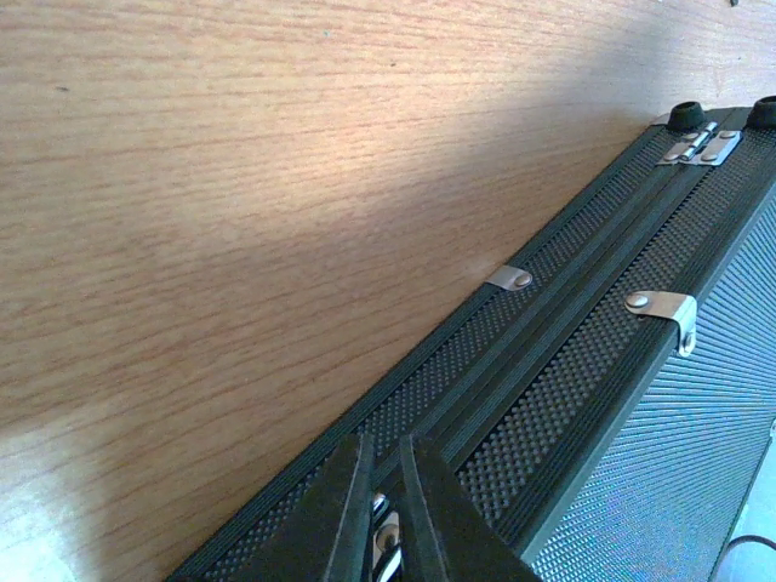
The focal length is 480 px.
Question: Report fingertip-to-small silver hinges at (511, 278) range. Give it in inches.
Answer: Roughly 3.5 inches.

